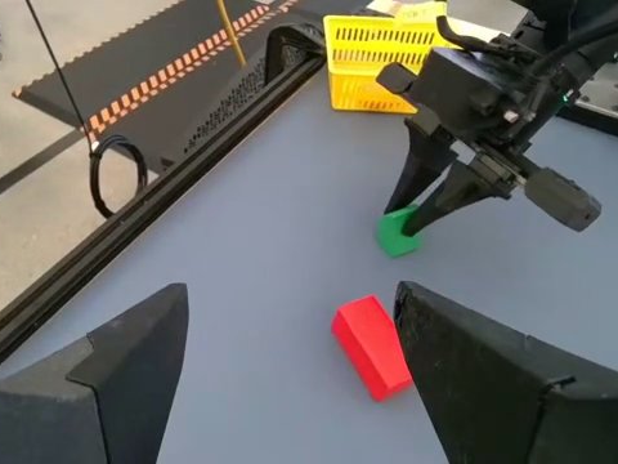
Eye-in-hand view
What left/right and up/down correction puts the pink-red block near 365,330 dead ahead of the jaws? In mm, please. It needs 64 mm to the right and 97 mm down.
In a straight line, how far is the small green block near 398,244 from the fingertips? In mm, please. 258 mm from the fingertips.
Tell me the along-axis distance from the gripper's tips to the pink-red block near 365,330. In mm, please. Roughly 140 mm ahead of the tips.
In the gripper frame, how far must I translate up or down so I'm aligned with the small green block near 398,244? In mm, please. The up/down move of the end effector in its own frame that lines it up with the small green block near 398,244 is 68 mm down.
